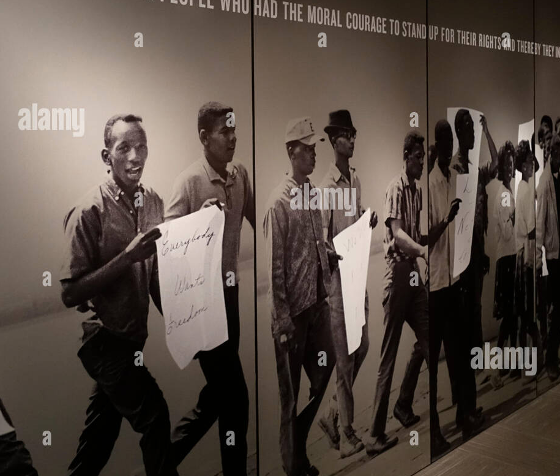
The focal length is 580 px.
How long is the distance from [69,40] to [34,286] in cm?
108

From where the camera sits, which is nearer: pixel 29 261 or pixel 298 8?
pixel 29 261

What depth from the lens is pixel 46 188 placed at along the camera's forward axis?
259cm

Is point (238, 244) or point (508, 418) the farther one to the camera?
point (508, 418)

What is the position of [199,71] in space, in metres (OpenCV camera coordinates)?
(-0.40, -0.83, 2.94)

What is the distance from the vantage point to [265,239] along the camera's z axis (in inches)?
126

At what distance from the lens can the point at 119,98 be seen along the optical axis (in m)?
2.74

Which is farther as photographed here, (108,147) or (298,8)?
(298,8)

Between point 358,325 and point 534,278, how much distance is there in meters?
2.29

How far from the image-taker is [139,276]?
2818mm

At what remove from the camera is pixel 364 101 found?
3598 mm

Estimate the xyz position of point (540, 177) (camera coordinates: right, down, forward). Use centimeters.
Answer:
(235, -54, 509)

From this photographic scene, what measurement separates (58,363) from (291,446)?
1.41 meters

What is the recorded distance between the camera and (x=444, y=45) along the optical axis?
13.3ft

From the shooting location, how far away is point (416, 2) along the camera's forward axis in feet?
12.6

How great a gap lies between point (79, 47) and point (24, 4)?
26 centimetres

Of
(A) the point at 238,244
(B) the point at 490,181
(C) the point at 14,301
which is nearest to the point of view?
(C) the point at 14,301

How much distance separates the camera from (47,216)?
8.50 feet

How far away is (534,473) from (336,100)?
281 centimetres

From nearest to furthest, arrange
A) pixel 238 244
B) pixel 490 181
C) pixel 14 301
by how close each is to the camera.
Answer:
pixel 14 301 < pixel 238 244 < pixel 490 181

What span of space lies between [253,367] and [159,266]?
2.57 feet

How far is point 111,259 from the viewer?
2.74m

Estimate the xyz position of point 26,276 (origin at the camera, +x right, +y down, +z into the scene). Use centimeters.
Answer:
(-107, 16, 255)
